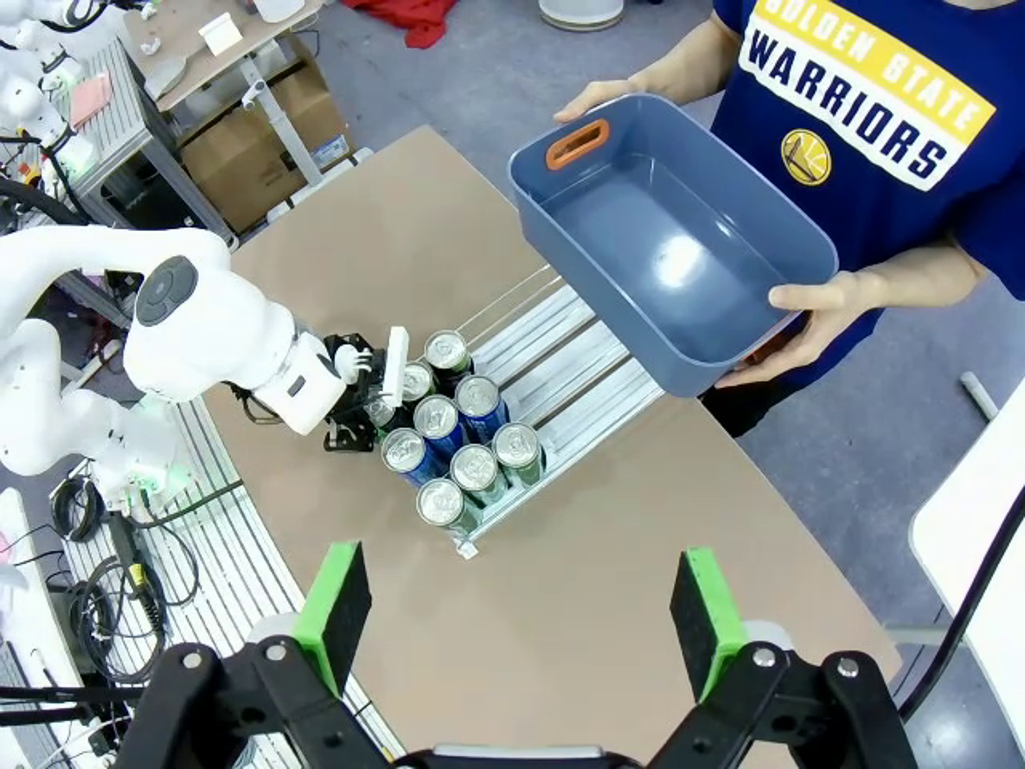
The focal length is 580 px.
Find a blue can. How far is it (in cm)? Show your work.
Pixel: (482, 407)
Edges: (465, 417), (501, 396)
Size in the image = √((501 − 465)² + (417 − 396)²) = 42 px
True size ≈ 4.7 cm
Distance = focal length × true size / size in the image = 580 × 4.7 / 42 = 64.9 cm
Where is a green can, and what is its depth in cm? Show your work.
Pixel: (518, 447)
Edges: (500, 464), (540, 444)
Size in the image = √((540 − 500)² + (464 − 444)²) = 45 px
True size ≈ 4.9 cm
Distance = focal length × true size / size in the image = 580 × 4.9 / 45 = 63.2 cm
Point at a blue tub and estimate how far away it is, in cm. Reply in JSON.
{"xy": [675, 239], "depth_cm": 57.1}
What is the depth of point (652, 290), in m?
0.555
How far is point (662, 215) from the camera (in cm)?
58.3
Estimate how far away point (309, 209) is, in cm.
96.1
